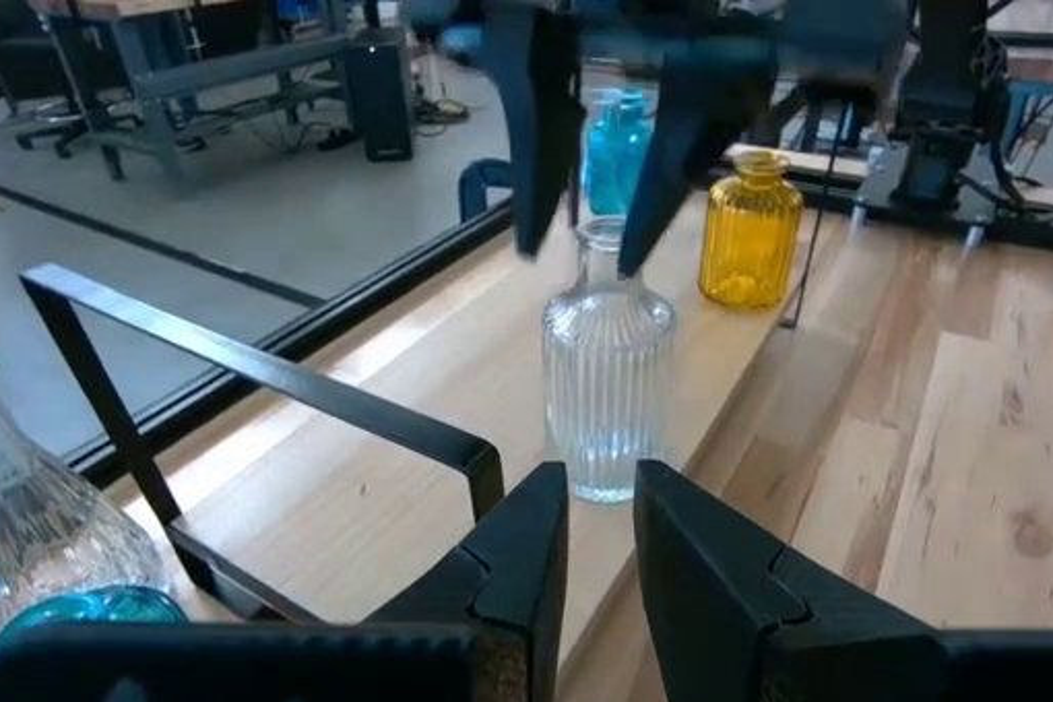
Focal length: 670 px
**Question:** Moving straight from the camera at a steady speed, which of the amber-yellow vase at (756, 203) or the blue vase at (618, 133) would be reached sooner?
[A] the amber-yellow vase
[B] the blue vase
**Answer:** A

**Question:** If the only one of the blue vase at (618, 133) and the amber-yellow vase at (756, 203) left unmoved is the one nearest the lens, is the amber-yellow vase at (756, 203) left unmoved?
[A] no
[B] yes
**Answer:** B

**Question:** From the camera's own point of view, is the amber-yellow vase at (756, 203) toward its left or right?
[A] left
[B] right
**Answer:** B

